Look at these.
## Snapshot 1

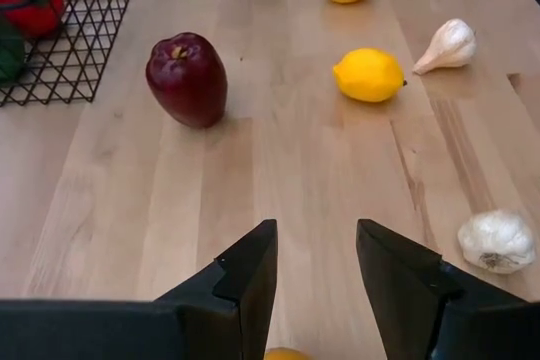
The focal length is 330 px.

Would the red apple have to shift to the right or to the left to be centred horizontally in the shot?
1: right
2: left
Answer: 1
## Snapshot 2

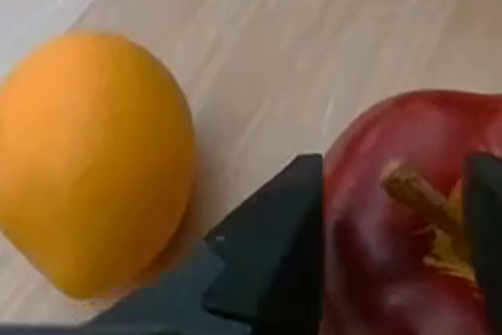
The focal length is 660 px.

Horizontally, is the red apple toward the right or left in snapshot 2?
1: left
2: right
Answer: 2
